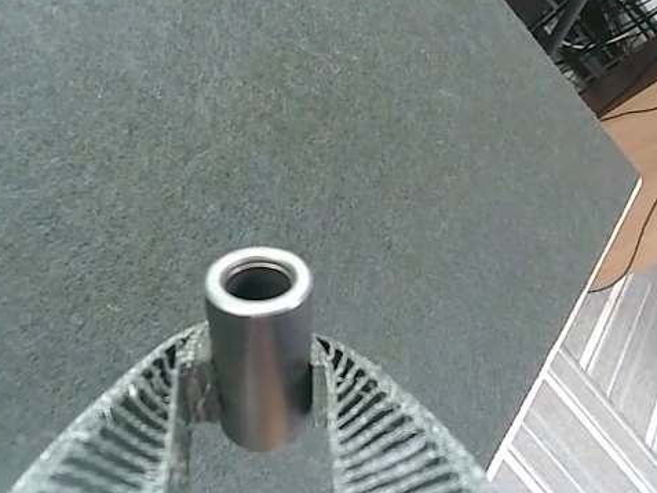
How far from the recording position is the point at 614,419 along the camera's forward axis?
61.33 inches

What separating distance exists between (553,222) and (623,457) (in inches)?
56.13

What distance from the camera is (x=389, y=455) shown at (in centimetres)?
9.5

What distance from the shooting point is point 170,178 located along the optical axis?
0.205 metres

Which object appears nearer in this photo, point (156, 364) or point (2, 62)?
point (156, 364)

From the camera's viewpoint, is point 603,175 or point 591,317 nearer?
point 603,175

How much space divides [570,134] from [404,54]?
120 millimetres

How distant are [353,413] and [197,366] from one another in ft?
0.100

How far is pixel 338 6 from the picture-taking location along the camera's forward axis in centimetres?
28.9

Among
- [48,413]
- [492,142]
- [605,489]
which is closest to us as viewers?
[48,413]

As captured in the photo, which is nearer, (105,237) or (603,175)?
(105,237)

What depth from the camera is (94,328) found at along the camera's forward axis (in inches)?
6.80

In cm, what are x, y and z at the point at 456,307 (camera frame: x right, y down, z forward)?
(5.2, 2.5, 25.8)

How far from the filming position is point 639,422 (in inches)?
63.38

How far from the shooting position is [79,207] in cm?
18.3

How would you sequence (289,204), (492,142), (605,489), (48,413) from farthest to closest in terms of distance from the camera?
(605,489), (492,142), (289,204), (48,413)

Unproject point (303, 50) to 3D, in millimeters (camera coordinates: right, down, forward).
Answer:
(-11, -83, 265)

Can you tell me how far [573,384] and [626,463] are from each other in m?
0.214

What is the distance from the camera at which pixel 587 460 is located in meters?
1.446

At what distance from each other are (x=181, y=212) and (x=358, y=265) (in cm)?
7.1

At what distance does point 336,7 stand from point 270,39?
4.9 cm

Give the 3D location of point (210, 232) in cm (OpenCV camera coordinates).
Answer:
(-3.9, -0.5, 20.6)

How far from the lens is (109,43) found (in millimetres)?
211
